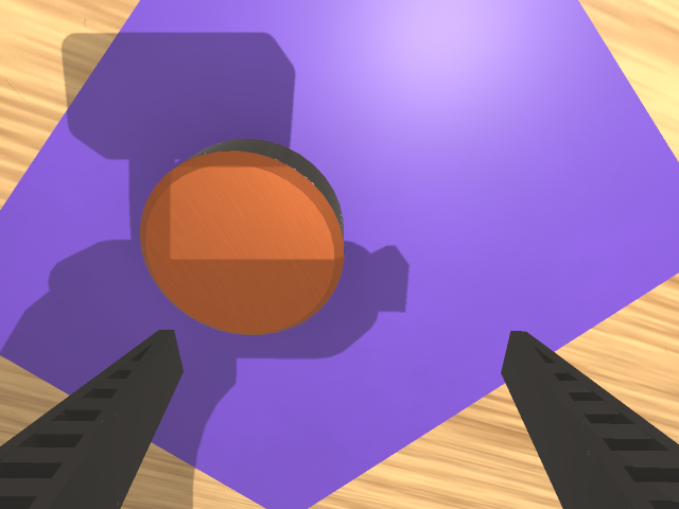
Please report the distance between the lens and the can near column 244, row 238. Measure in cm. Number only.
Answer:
16
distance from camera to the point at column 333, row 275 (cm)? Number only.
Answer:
17
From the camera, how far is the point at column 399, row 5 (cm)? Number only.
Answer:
15
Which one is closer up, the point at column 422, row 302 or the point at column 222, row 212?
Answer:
point at column 222, row 212
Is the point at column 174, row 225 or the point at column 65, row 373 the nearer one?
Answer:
point at column 174, row 225
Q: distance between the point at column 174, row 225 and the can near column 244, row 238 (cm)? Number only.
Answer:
3
